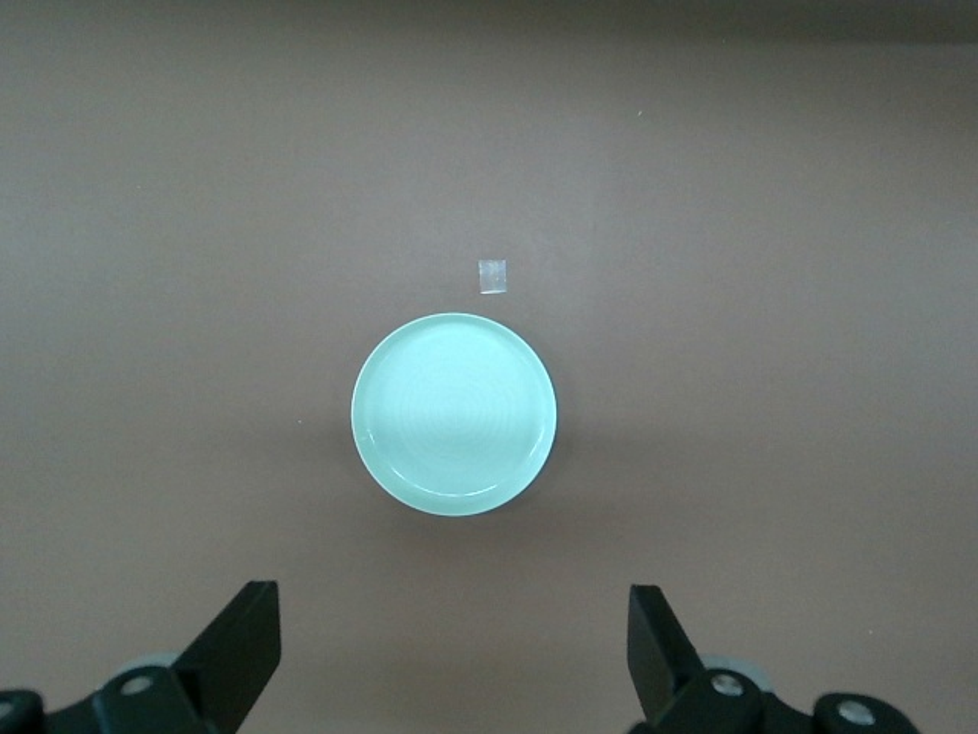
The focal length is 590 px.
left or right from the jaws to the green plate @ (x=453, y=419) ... Left
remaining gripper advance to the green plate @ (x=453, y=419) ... 39 cm
